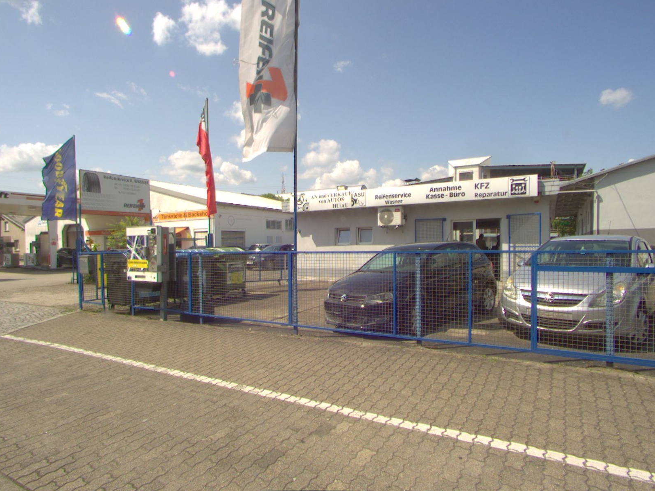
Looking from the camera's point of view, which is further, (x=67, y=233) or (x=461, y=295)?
(x=67, y=233)

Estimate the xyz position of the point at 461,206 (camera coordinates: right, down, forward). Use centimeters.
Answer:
(462, -131, 1413)

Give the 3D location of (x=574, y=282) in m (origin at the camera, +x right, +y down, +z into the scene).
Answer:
(3.19, 0.46, 5.34)

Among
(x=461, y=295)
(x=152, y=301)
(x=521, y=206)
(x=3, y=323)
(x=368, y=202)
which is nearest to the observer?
(x=461, y=295)

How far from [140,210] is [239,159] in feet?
17.9

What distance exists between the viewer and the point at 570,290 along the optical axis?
513 cm

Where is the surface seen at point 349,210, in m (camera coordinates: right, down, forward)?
(0.86, -1.33, 16.20)

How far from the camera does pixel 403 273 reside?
539cm

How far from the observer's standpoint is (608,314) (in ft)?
16.6

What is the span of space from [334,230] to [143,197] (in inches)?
311

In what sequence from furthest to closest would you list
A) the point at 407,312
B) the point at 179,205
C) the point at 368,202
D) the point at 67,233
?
the point at 67,233, the point at 179,205, the point at 368,202, the point at 407,312

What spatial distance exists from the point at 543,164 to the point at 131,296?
243ft

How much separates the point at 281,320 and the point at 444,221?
27.6ft

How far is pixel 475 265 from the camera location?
195 inches

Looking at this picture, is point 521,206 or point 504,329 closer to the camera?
point 504,329

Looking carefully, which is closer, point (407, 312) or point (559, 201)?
point (407, 312)

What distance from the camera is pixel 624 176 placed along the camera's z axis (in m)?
27.9

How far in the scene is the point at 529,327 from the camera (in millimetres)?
5468

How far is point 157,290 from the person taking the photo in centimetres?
774

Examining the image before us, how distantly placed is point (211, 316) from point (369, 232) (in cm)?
980

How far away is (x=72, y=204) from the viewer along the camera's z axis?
54.7 feet

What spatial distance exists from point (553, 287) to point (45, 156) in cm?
1853

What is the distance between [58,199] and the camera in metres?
16.2
